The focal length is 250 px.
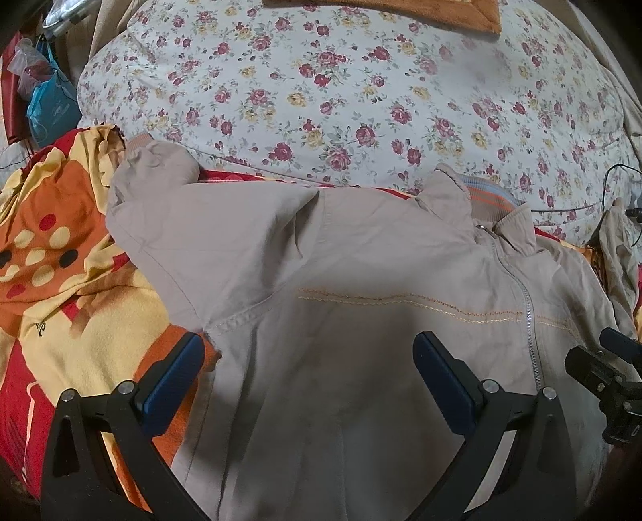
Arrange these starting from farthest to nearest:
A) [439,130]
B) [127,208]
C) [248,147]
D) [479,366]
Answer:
[248,147] → [439,130] → [127,208] → [479,366]

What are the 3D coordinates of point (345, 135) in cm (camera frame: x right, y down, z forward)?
(4.6, -16.0, 28.1)

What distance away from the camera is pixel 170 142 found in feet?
1.03

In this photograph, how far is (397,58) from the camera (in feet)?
0.80

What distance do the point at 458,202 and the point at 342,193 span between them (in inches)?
5.32

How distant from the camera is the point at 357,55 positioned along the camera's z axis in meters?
0.25

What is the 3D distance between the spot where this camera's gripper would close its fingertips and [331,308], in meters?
0.02

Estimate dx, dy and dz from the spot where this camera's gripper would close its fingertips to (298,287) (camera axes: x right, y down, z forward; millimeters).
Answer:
(-7, -19, 27)

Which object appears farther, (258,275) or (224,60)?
(224,60)

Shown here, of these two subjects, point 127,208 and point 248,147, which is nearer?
point 127,208

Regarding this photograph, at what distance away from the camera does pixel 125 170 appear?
26.4 centimetres

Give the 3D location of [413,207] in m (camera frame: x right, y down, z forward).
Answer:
(0.113, -0.060, 0.249)

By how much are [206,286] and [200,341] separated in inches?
1.40

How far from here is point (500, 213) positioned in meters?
0.25

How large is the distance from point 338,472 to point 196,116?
42.5cm

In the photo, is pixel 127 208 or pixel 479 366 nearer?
pixel 479 366

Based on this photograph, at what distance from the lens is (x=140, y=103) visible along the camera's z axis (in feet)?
0.99

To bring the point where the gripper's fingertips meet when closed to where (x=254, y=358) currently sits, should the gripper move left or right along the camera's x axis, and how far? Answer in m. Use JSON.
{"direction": "left", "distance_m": 0.027}

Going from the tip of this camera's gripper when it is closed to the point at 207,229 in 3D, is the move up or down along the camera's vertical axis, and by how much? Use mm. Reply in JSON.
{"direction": "up", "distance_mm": 56}

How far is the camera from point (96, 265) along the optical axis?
0.18 metres

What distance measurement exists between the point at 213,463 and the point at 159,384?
0.05 m

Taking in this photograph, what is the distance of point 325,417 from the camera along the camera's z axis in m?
0.10

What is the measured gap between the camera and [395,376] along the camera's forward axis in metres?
0.11

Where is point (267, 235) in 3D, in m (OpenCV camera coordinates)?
(-0.025, -0.016, 0.145)

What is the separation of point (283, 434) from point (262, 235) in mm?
107

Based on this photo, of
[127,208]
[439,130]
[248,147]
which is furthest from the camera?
[248,147]

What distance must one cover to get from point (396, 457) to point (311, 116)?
0.34 meters
